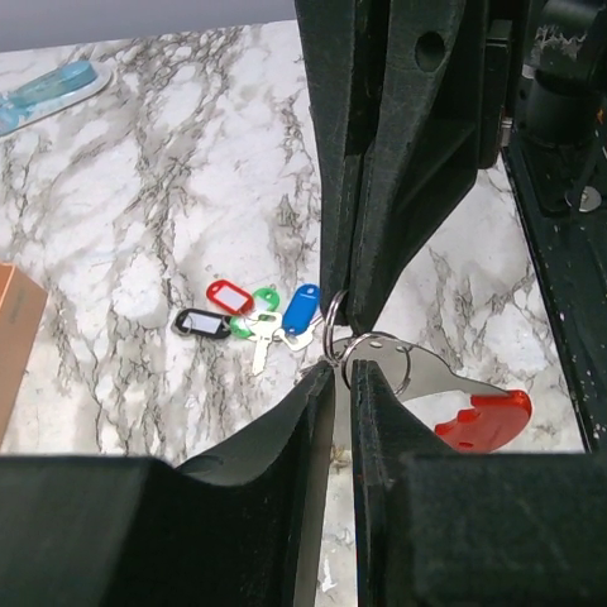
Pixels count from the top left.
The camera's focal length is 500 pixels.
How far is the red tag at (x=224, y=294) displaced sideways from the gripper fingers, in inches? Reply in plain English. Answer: The arm's lateral step to align the jaws with the red tag at (x=224, y=294) is 4.3 inches left.
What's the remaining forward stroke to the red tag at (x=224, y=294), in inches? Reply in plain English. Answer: The gripper's remaining advance to be level with the red tag at (x=224, y=294) is 7.5 inches.
